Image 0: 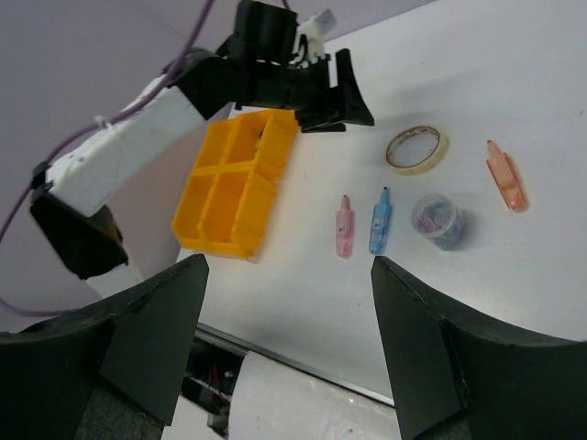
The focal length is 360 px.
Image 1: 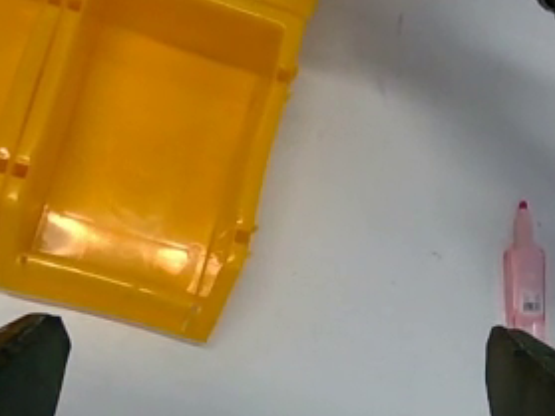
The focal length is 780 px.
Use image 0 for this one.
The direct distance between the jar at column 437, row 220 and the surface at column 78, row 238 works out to 17 inches.
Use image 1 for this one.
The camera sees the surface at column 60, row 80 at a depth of 15 inches.
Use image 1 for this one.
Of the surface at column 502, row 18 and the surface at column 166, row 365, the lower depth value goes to the surface at column 166, row 365.
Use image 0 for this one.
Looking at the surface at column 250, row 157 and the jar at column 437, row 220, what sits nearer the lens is the jar at column 437, row 220.
